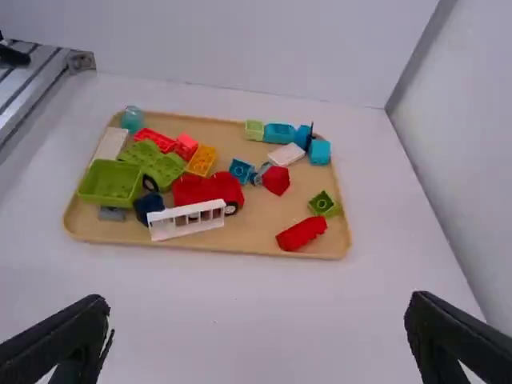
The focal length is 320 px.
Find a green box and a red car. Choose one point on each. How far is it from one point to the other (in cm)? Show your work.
Green box: pixel (110, 183), depth ≈ 42.1 cm
Red car: pixel (190, 188), depth ≈ 42.9 cm
Offset in the image plane ≈ 10.7 cm
Depth offset = 42.9 - 42.1 = 0.8 cm
Straight-line distance = √(offset in the image plane² + depth offset²) = √(10.7² + 0.8²) = 10.7 cm
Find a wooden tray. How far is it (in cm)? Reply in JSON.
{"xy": [250, 231], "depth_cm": 43.0}
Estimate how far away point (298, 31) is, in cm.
58.9
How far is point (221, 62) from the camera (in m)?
0.632
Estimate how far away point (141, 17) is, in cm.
56.7
